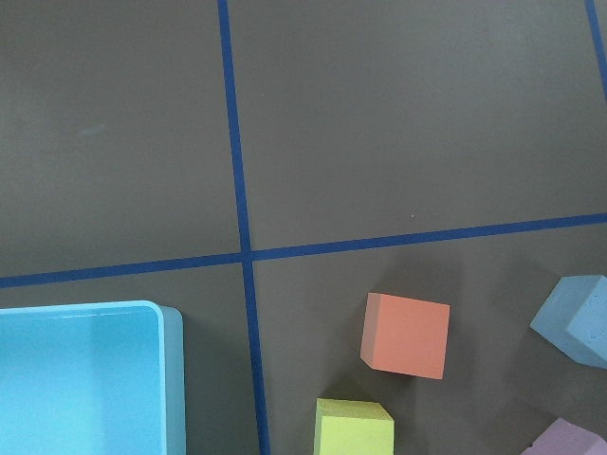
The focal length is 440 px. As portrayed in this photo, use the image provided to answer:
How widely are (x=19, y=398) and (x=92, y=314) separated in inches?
3.94

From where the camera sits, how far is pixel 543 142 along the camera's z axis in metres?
0.458

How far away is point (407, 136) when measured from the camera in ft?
1.486

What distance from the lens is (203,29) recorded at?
1.501ft

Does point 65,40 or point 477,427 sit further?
point 65,40

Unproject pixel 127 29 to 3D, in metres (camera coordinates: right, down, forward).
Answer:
(-0.182, -0.207, 0.454)

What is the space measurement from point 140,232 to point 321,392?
233mm

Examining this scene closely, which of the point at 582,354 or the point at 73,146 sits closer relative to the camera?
the point at 582,354

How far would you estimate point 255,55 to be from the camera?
0.456 metres

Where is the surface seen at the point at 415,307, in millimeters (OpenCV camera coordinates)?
(97, 68, 381)

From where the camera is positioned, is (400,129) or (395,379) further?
(400,129)

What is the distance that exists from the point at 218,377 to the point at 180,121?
0.255 metres

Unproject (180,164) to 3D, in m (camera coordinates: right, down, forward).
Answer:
(-0.123, -0.065, 0.440)

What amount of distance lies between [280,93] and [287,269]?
181mm

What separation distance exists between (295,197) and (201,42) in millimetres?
190

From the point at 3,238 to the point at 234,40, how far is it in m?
0.302

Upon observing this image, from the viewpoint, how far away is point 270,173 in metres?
0.443

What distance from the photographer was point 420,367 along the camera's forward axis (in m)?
0.370

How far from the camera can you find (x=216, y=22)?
459 millimetres

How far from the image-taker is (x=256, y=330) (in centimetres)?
42.4

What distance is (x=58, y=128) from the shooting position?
43.9 cm
